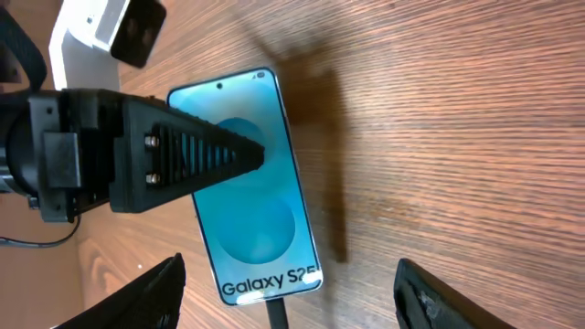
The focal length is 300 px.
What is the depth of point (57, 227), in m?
0.70
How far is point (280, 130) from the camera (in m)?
0.19
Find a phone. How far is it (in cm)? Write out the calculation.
Location: (260, 219)
Opposite edges: (193, 202), (297, 175)
Span in pixels = sqrt((297 - 193)^2 + (202 - 175)^2) = 107 px
Physical span: about 6.8 cm
Depth = focal length * physical span / span in pixels = 300 * 6.8 / 107 = 19.1 cm
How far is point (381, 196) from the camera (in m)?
0.18
